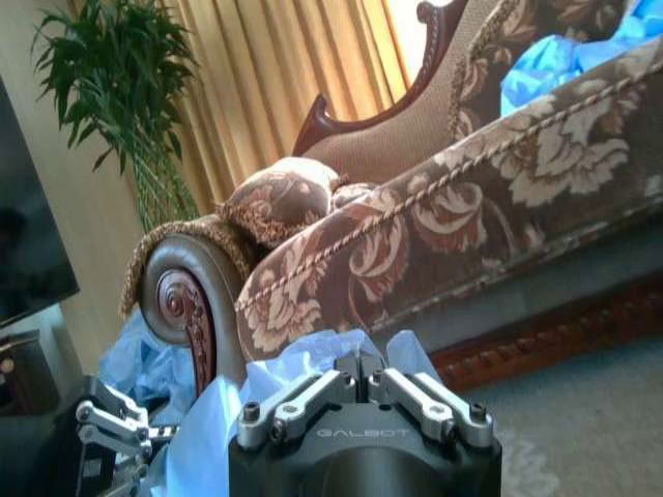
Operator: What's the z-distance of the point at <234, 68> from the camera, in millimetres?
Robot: 2422 millimetres
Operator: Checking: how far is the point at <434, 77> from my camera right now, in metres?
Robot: 1.550 metres
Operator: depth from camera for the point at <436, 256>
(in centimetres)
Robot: 66.9 centimetres
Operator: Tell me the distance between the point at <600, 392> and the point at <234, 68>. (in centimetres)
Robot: 247.4 centimetres
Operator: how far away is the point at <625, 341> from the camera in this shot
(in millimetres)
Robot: 668 millimetres
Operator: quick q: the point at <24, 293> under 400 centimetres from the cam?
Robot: Yes
